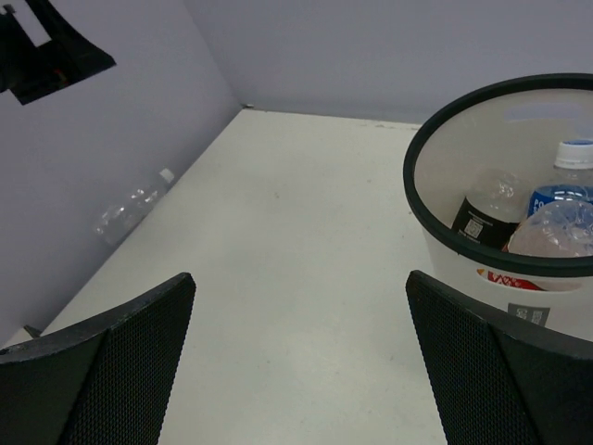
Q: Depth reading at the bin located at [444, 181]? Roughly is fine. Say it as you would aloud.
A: fourteen inches
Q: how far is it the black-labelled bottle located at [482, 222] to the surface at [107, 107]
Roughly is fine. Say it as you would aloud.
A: thirty inches
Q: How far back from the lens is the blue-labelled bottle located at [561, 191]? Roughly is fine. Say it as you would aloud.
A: thirteen inches
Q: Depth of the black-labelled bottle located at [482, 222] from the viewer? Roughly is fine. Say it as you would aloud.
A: fourteen inches
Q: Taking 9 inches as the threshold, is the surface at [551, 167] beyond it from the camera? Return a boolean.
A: true
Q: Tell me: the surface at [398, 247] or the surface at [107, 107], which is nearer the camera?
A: the surface at [398, 247]
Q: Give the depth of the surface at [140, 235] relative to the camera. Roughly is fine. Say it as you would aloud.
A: thirty-one inches
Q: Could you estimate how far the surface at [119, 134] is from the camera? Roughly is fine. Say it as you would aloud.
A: thirty-one inches
